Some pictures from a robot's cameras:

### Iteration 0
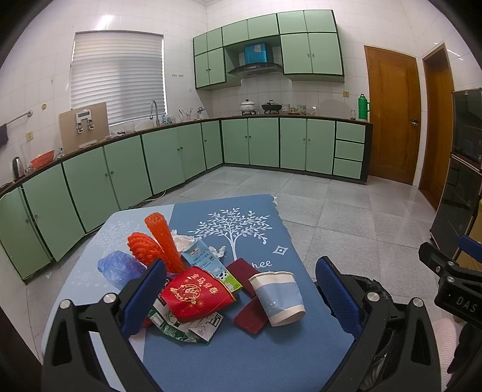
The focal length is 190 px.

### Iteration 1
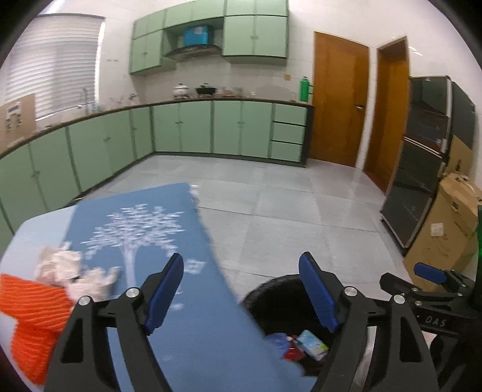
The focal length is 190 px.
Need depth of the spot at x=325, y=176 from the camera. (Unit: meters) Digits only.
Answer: 1.946
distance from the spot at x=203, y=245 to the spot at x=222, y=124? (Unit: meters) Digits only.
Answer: 2.065
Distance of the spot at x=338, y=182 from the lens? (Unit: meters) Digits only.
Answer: 1.854
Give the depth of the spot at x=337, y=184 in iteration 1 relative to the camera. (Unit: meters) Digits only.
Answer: 1.787
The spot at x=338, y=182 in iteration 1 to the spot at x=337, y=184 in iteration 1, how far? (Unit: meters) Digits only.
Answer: 0.088
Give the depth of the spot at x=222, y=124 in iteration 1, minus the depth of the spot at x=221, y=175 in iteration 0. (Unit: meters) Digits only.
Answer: -0.382
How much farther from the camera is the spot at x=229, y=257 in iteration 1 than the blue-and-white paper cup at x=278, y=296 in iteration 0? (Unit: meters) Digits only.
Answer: 0.700
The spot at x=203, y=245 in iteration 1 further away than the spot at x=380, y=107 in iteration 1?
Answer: No.
